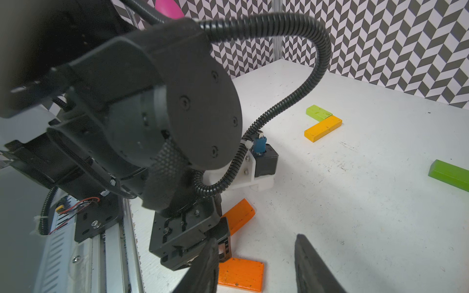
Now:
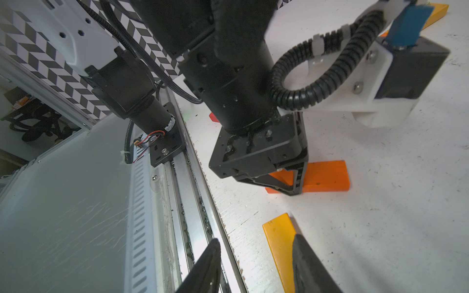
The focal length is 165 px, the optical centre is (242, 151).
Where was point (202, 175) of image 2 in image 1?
[136, 256]
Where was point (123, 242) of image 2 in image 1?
out of view
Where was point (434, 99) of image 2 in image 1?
[325, 197]
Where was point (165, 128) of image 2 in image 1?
[102, 193]
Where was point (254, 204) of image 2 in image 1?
out of view
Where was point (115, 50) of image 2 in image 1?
[49, 123]
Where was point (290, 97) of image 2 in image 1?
moved
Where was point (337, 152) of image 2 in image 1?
[259, 239]
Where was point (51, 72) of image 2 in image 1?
out of view
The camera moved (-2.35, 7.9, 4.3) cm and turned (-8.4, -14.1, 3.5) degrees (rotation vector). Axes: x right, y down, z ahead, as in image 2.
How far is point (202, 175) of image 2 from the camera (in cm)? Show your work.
Match in image 1: (136, 256)
Lens distortion: small, but non-square pixels can throw off triangulation
Depth by eye ≈ 25.3 cm
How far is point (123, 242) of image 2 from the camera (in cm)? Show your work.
Match in image 1: out of view, so can't triangulate
Depth by eye ≈ 22.4 cm
